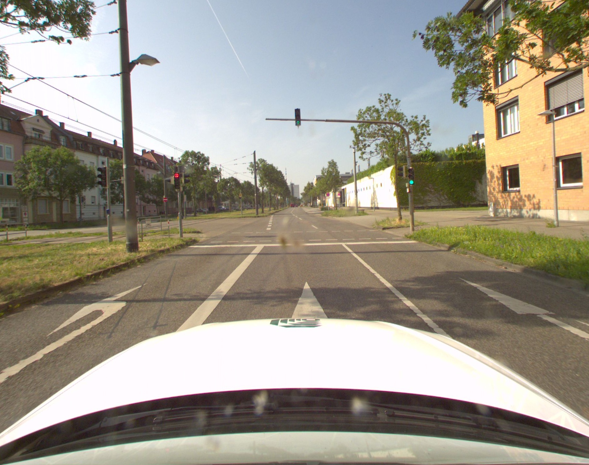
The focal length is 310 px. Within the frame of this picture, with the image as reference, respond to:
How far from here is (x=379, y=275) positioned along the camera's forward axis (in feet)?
21.5

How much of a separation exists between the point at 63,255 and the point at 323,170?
42.8 meters

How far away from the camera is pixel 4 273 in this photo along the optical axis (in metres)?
6.94

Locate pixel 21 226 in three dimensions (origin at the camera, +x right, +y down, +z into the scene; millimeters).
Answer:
(-31713, -698, 35263)

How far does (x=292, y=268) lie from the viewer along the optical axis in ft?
24.2

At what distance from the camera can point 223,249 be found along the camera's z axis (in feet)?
35.5

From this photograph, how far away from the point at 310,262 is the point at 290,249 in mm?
2301

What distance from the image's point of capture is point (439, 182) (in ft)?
123

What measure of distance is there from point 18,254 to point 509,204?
23.7 meters

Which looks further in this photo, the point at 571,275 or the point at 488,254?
the point at 488,254

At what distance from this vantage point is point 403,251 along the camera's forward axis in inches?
369

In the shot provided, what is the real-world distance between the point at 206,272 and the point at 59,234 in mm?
17186

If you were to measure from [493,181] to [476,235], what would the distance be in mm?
11650

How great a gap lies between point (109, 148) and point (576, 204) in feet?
233

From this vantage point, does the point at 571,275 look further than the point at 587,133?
No

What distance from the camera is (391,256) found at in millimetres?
8674

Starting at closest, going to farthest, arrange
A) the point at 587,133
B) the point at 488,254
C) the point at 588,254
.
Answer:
the point at 588,254
the point at 488,254
the point at 587,133

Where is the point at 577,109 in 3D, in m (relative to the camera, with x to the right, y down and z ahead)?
(12.86, -5.52, 13.54)

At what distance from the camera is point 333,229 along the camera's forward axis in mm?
18725

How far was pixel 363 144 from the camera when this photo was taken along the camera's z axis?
19.1 metres

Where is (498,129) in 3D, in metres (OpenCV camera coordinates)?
(12.63, -6.32, 18.52)

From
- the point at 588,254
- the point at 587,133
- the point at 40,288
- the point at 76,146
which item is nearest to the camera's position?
the point at 40,288

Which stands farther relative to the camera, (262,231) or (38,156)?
(38,156)
